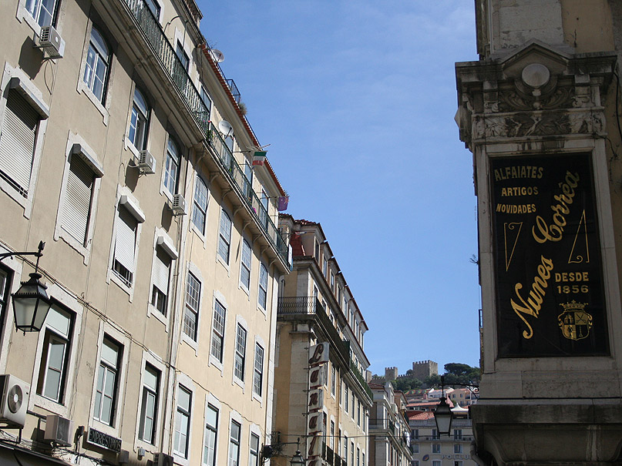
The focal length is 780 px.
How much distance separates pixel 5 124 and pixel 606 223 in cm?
1020

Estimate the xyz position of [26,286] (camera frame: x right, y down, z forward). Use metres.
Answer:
(-4.03, 0.76, 10.99)

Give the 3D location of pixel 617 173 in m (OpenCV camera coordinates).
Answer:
(5.19, -1.00, 13.13)

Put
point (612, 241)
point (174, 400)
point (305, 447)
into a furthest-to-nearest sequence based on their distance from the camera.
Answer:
point (305, 447), point (174, 400), point (612, 241)

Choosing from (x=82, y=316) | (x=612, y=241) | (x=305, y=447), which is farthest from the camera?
(x=305, y=447)

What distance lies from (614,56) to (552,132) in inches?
65.6

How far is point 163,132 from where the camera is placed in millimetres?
20578

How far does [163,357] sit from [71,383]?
471 centimetres

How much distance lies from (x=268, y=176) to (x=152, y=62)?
496 inches

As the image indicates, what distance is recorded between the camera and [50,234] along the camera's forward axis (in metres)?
14.6

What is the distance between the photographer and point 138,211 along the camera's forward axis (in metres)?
18.3

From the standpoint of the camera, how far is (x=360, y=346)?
5531 cm

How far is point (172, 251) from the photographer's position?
66.5ft

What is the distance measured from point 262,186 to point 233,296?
22.9ft

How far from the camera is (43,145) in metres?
14.4

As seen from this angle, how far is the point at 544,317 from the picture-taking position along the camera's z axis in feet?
40.4

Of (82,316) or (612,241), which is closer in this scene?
(612,241)

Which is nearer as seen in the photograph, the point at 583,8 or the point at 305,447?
the point at 583,8

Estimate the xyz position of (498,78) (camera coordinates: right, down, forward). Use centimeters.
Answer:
(332, -273, 1376)

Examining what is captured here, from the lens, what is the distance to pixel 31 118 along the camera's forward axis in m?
14.2

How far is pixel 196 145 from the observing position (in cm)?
2264

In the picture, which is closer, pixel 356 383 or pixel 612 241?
pixel 612 241

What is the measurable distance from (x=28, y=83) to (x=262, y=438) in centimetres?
1713
